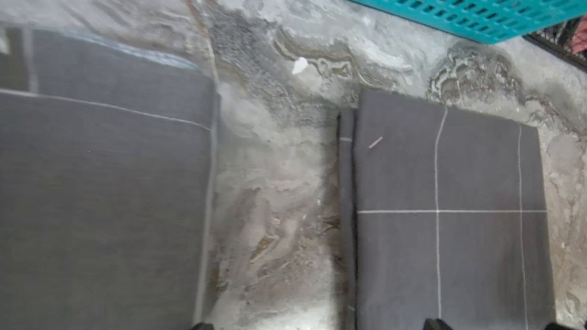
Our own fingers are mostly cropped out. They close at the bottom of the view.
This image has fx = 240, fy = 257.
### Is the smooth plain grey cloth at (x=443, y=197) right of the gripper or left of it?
Confirmed: right.

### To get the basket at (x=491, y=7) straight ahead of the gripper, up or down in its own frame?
The gripper should go up.

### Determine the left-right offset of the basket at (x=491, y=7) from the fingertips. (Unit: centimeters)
About 10.8 centimeters right, I think.

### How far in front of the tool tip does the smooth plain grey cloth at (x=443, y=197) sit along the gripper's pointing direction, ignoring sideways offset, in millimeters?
I'd say 88 millimeters.

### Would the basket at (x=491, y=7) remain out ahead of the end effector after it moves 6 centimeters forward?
Yes.

